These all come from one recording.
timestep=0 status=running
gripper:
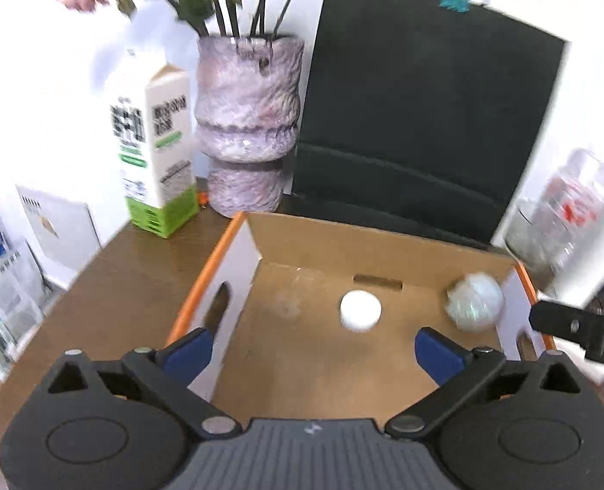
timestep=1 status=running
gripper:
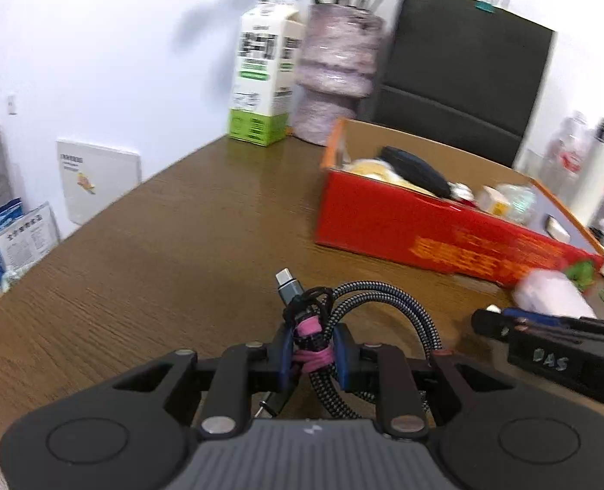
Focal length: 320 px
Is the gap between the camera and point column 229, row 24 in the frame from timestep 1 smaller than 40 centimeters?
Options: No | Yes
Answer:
No
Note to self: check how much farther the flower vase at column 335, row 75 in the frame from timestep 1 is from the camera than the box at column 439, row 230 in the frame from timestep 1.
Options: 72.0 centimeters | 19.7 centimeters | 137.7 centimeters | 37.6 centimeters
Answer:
19.7 centimeters
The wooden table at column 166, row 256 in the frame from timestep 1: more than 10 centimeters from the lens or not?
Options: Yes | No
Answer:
Yes
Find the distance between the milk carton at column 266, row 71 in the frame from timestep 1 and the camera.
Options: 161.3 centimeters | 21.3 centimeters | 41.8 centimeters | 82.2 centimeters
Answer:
41.8 centimeters
